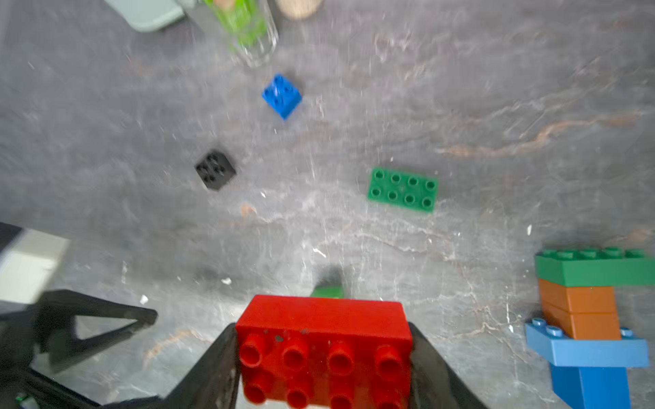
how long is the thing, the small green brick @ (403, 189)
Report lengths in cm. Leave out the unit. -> 6.3
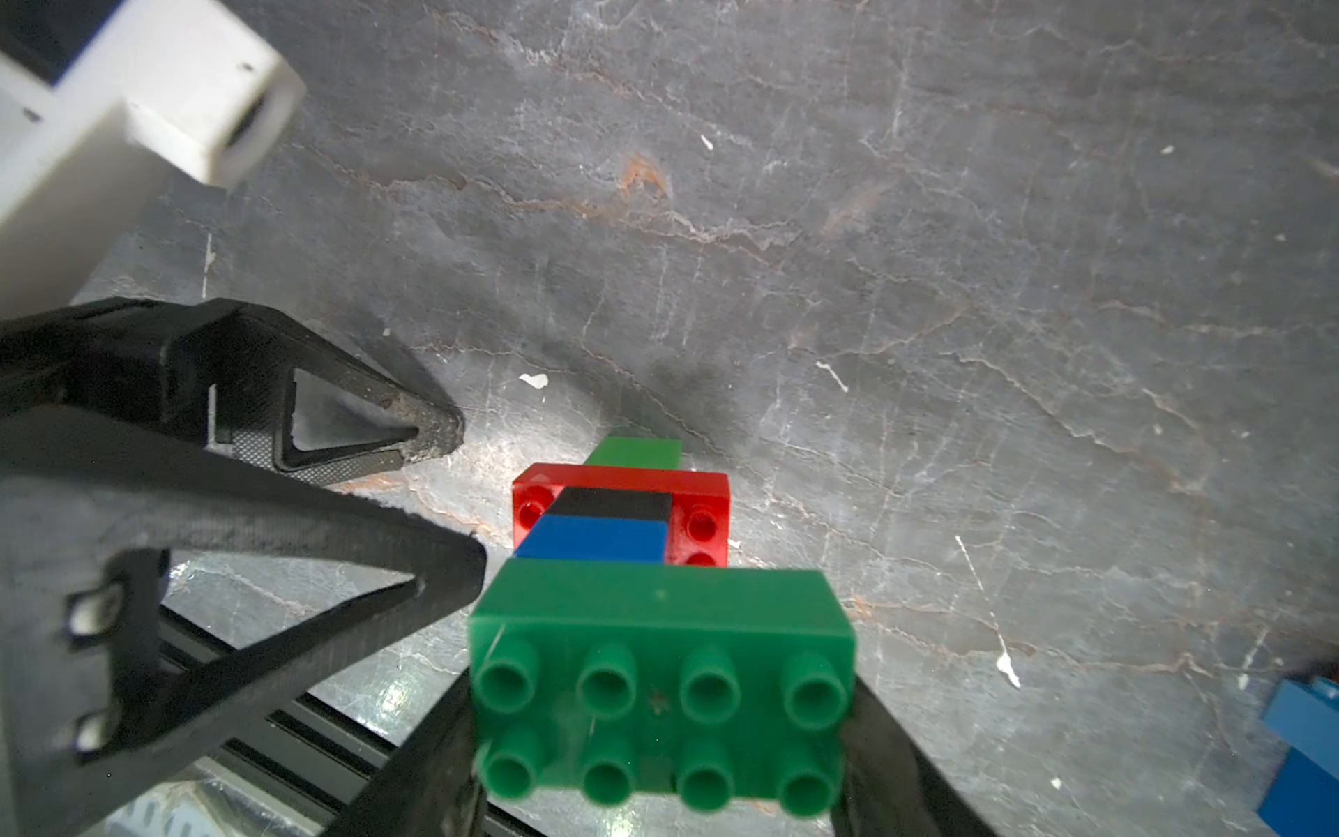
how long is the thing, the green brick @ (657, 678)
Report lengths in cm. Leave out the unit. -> 6.0
